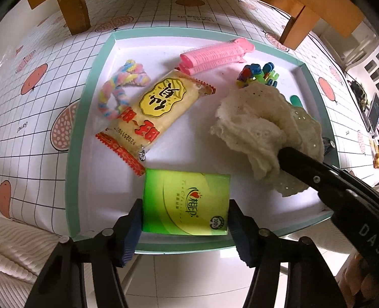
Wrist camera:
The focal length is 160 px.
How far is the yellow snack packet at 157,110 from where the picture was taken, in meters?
Approximately 0.116 meters
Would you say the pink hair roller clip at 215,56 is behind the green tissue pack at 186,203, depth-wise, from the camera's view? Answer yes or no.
Yes
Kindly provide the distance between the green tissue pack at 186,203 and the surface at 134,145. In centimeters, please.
Approximately 5.8 centimeters
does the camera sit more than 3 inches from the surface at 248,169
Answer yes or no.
Yes
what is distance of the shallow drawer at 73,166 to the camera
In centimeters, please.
Approximately 10.3 centimeters
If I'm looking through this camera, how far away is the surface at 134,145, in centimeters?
Approximately 11.2 centimeters
